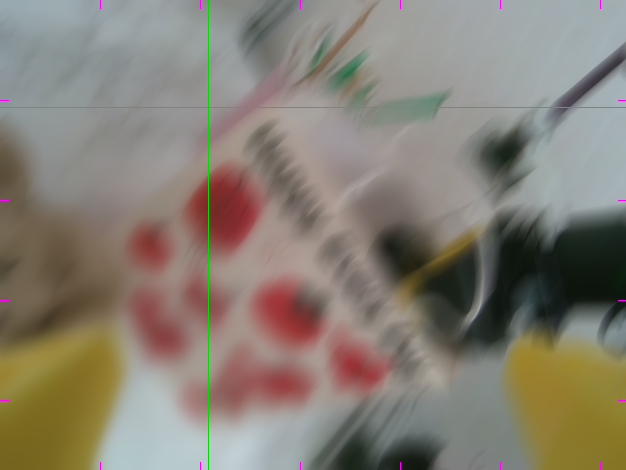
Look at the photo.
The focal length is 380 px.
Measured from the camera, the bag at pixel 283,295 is 10.2 inches away.
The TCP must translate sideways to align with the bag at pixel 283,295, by 0.9 inches to the left.
